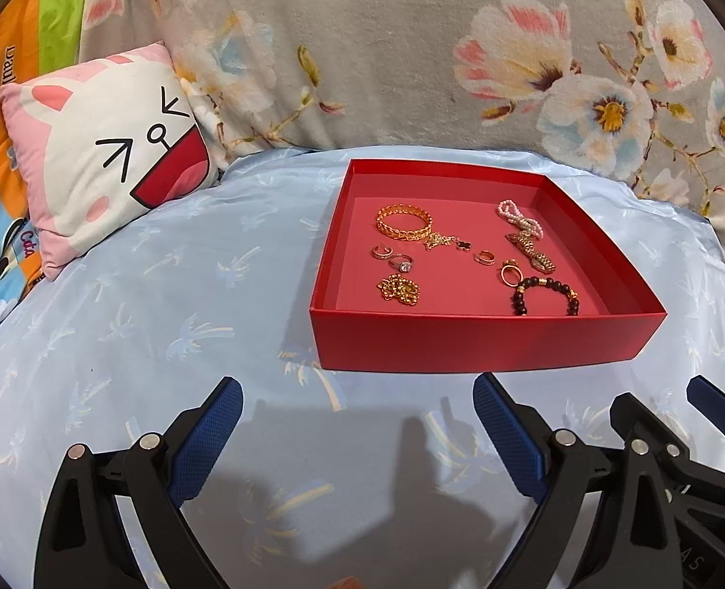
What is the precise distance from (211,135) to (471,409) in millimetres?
584

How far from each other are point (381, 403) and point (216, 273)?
0.181m

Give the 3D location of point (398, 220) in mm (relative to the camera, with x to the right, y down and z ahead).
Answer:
(38, -76, 303)

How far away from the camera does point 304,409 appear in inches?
5.93

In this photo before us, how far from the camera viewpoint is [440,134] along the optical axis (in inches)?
16.46

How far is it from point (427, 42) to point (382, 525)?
0.499 m

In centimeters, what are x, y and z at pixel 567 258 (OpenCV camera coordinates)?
(20.9, -3.6, 25.5)

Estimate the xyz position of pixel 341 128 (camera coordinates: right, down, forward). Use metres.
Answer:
(-0.033, -0.269, 0.433)

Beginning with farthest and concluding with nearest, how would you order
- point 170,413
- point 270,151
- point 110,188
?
point 270,151 → point 110,188 → point 170,413

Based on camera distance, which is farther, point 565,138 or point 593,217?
point 565,138

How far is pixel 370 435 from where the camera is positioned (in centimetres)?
14.0

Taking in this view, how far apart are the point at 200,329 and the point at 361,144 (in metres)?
0.393

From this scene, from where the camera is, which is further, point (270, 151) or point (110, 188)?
point (270, 151)

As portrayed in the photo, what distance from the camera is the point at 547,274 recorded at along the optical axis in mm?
237

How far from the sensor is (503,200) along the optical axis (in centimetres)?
32.9

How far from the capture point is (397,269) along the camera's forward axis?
0.243 m

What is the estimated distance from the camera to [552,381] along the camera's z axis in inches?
6.22

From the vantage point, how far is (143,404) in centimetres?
14.1

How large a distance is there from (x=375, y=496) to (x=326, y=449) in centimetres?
3.5

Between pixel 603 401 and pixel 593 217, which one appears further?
pixel 593 217

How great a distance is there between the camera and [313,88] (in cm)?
38.5

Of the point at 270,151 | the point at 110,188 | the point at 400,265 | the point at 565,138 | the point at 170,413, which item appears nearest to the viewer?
the point at 170,413

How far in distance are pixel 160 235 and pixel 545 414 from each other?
1.360 feet
